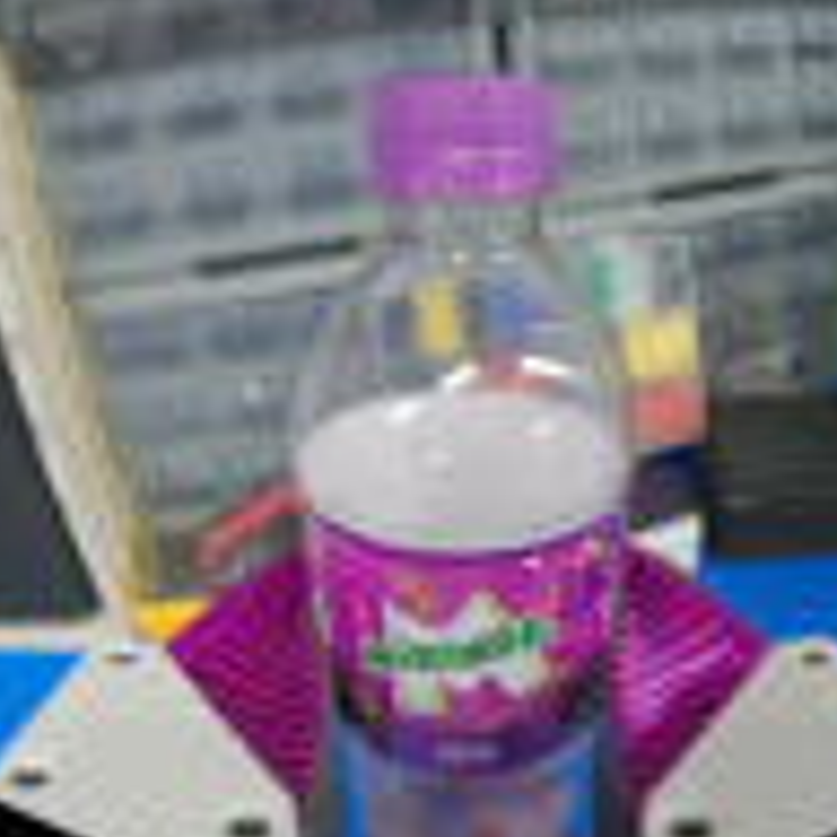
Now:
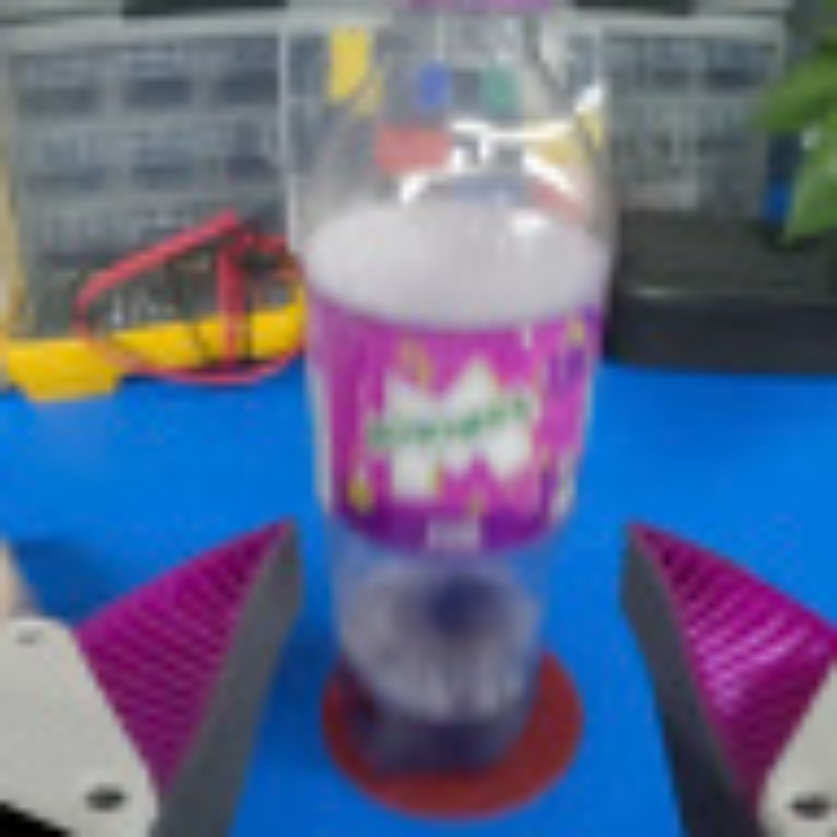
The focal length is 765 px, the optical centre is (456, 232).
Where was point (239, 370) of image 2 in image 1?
hidden
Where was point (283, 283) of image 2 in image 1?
hidden
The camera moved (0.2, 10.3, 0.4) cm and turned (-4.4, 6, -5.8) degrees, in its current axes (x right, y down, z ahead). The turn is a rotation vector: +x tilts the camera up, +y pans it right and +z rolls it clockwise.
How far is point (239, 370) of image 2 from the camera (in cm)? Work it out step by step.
In image 1: hidden, so can't triangulate
Estimated depth: about 40.3 cm
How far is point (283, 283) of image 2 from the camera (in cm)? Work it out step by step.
In image 1: hidden, so can't triangulate
Estimated depth: about 43.3 cm
